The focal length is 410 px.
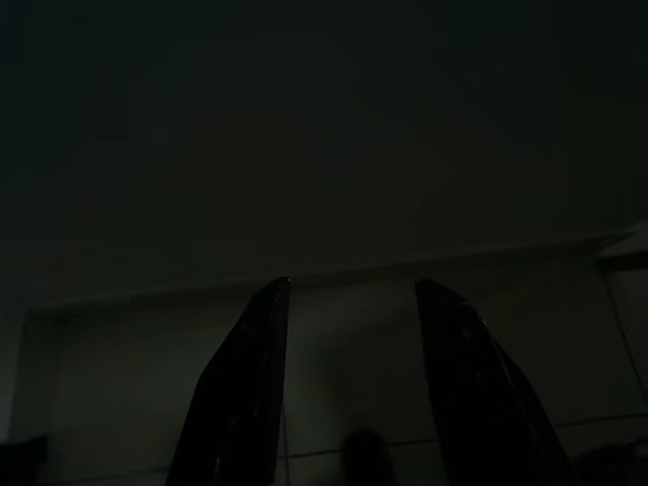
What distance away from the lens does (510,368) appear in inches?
2.93

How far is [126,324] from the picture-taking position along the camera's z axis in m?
0.84

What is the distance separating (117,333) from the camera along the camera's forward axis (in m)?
0.83

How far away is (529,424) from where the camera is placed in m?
0.07

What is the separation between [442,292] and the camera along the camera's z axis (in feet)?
0.32

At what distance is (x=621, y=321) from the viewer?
0.77 m
